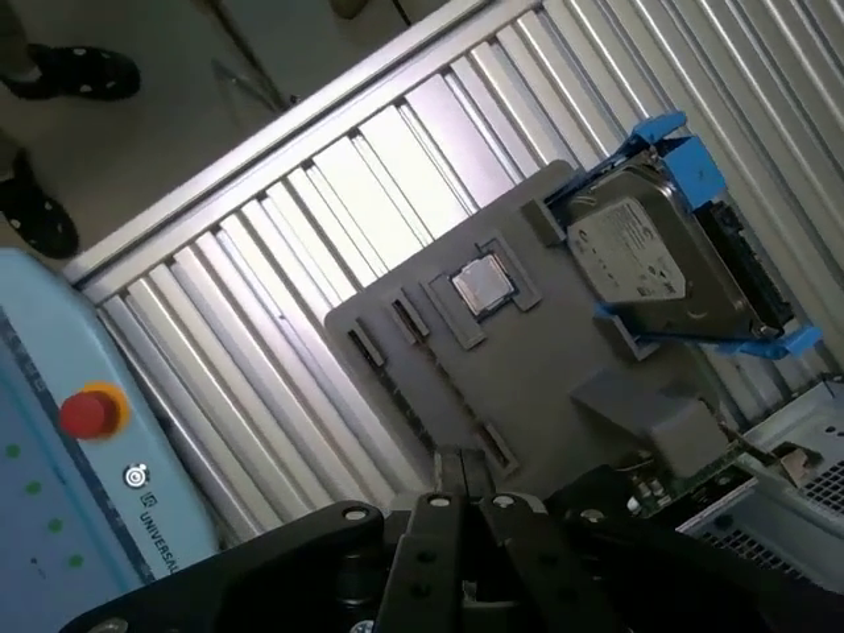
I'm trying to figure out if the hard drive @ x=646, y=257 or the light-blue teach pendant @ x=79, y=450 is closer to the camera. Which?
the hard drive
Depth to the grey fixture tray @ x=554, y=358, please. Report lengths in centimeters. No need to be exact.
That's 37 centimeters.
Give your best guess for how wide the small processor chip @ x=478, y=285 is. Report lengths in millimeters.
I'd put it at 35 millimeters.
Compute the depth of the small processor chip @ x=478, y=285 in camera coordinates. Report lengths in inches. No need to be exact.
Approximately 14 inches.
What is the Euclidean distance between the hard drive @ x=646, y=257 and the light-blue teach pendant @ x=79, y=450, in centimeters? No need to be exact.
Estimated: 37 centimeters.
